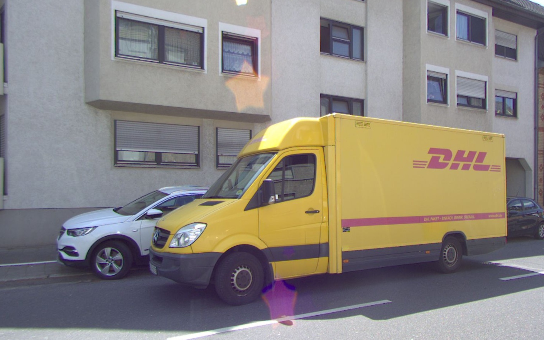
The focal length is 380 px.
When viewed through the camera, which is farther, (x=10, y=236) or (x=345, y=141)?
(x=10, y=236)

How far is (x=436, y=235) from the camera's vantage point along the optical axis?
6.88 metres

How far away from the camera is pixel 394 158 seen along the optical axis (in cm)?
650

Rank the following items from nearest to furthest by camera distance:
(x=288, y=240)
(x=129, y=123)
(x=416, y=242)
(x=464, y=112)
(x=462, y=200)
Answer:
(x=288, y=240) < (x=416, y=242) < (x=462, y=200) < (x=129, y=123) < (x=464, y=112)

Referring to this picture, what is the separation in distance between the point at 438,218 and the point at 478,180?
4.57 ft

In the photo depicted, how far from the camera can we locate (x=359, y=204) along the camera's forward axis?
6.05 meters

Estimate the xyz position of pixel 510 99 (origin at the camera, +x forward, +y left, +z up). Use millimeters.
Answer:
(19112, -12058, 3417)

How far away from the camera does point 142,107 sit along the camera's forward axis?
1092 cm

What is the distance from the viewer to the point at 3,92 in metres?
9.83

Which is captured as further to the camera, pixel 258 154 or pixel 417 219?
pixel 417 219

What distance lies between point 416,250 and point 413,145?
1795 millimetres

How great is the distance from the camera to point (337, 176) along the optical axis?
5.90 m

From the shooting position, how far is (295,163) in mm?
7935

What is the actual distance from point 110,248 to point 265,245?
327 centimetres

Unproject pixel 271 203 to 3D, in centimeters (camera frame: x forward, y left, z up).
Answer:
(537, 0, -45)

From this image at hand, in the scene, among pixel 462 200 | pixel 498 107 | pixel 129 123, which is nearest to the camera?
pixel 462 200

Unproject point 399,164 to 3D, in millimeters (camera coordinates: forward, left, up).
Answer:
(6544, -2216, 91)

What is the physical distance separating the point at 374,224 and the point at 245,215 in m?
2.28

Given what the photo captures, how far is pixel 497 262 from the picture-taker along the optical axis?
780cm

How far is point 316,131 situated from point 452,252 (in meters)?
3.71

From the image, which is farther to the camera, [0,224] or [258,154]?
[0,224]

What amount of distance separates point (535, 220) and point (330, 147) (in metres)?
11.3

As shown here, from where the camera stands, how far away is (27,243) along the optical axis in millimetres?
9879
